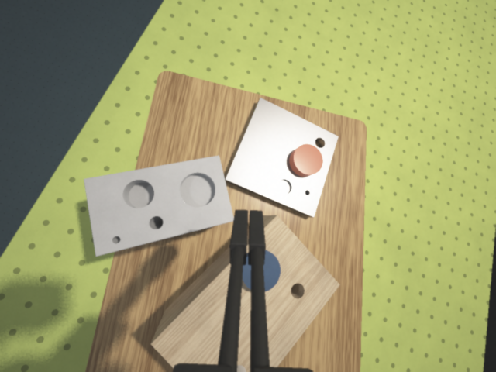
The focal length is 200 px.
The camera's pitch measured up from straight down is 15 deg.
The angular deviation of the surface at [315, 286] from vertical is 90 deg.
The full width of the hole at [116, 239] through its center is 0.6cm.
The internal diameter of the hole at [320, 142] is 1.7cm.
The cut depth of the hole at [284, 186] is 0.6cm.
